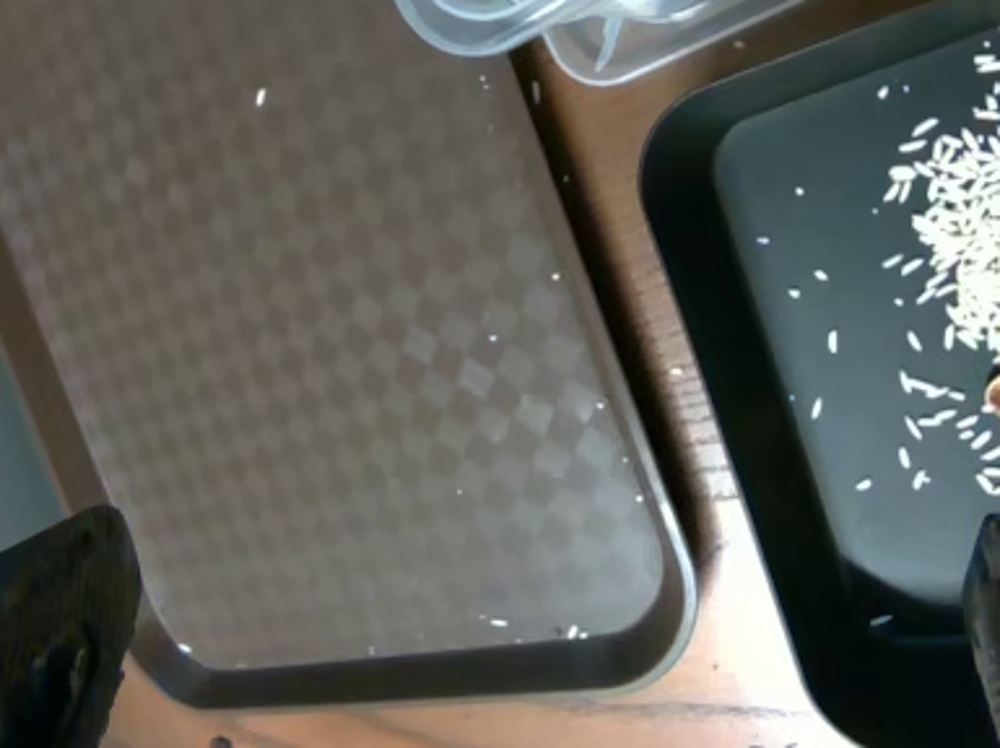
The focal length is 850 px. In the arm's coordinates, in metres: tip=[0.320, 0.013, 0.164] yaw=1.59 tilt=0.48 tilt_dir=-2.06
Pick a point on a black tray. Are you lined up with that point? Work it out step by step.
Black tray: at (770, 154)
Going straight down, the gripper lands at: (782, 292)
Gap right in the picture ≈ -0.005 m
Gap up in the picture ≈ 0.040 m
Picture right, in the arm's axes = (cos(yaw), sin(yaw)) = (cos(1.59), sin(1.59)) = (-0.019, 1.000)
Picture up, in the arm's axes = (-sin(yaw), cos(yaw)) = (-1.000, -0.019)
Move = gap right × picture right + gap up × picture up = -0.005 × (-0.019, 1.000) + 0.040 × (-1.000, -0.019) = (-0.040, -0.006) m
New position = tip + move = (0.320, 0.013) + (-0.040, -0.006) = (0.280, 0.007) m
Length of the move = √((-0.040)² + (-0.006)²) = 0.040 m
Lined up (within 0.02 m)? 0.040 ≥ 0.02, so no
